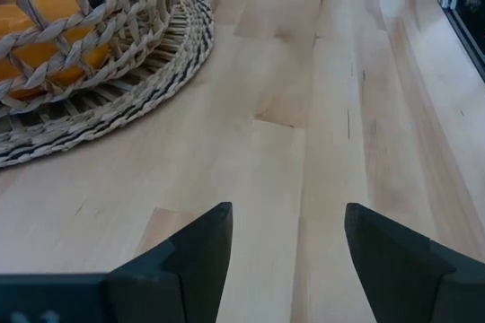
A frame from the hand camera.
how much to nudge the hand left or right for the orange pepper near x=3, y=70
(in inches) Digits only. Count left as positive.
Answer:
+6.3
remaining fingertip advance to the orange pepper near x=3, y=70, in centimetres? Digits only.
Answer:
7.6
